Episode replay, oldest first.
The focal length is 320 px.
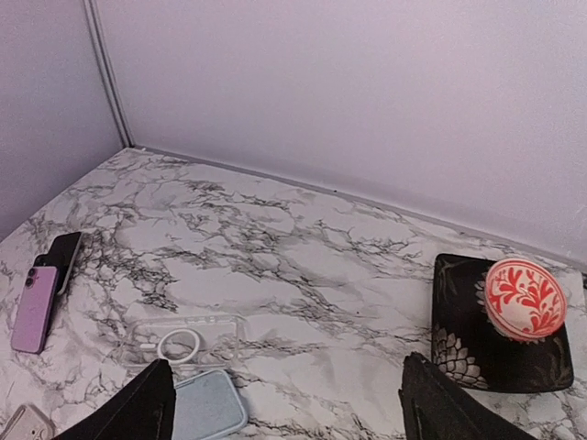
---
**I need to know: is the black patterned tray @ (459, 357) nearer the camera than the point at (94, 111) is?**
yep

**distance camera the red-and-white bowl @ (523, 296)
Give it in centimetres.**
around 32 centimeters

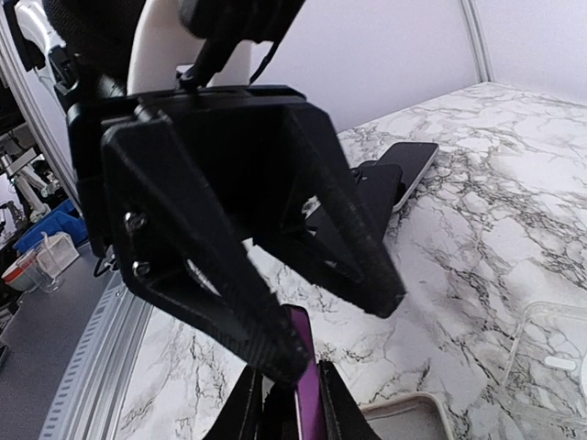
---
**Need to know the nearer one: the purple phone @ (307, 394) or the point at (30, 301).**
the purple phone @ (307, 394)

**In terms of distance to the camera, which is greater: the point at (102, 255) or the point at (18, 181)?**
the point at (18, 181)

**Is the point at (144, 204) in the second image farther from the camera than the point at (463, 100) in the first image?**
nope

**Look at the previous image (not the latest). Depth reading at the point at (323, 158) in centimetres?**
around 57 centimeters

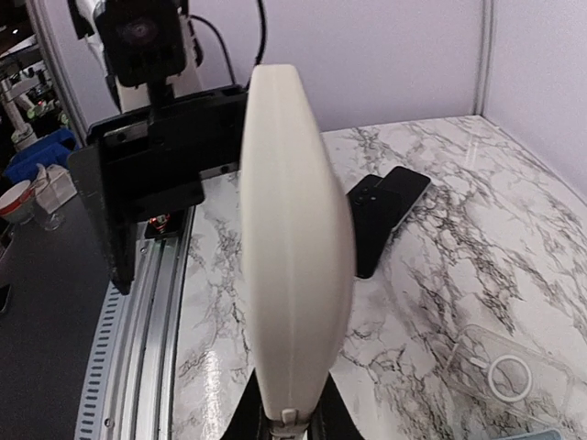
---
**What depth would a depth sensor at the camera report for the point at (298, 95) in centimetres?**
around 6 centimeters

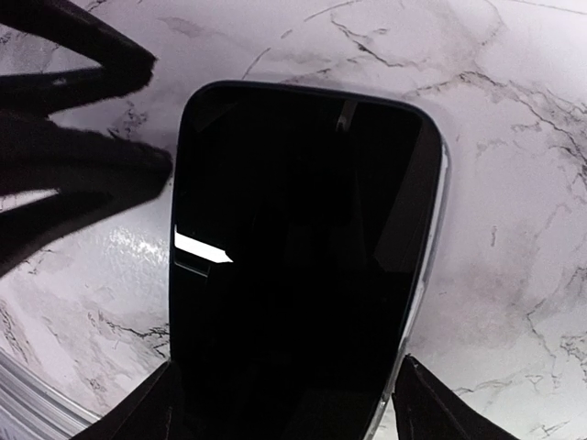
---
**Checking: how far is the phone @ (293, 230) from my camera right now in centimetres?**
around 8 centimeters

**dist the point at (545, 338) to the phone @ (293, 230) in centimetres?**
around 13 centimeters

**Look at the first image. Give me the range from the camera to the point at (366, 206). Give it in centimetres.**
around 53 centimeters

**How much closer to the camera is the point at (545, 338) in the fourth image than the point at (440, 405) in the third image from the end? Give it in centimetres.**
4 centimeters

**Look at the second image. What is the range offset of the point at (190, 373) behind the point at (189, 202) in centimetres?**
around 16 centimeters

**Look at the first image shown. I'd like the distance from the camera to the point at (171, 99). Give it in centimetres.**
around 68 centimeters

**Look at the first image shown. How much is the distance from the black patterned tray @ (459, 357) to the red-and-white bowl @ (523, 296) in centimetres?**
around 13 centimeters

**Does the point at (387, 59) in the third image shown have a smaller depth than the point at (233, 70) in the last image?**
nope

